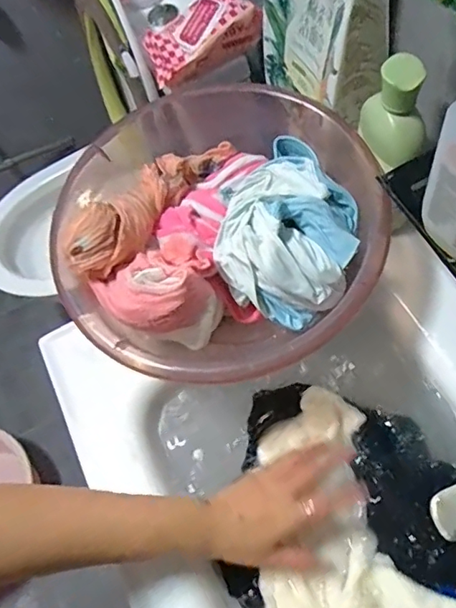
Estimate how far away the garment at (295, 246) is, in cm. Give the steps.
Endpoints: (337, 183), (238, 304)
Physical size ≈ 16.9 cm
Apparent size = sqrt((337 - 238)^2 + (304 - 183)^2) = 156 px
Focal length ≈ 510 px
Distance = focal length * physical size / apparent size = 510 * 16.9 / 156 = 55.2 cm
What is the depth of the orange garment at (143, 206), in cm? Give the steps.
Endpoints: (73, 272), (230, 142)
Physical size ≈ 22.7 cm
Apparent size = sqrt((230 - 73)^2 + (272 - 142)^2) = 204 px
Distance = focal length * physical size / apparent size = 510 * 22.7 / 204 = 56.8 cm
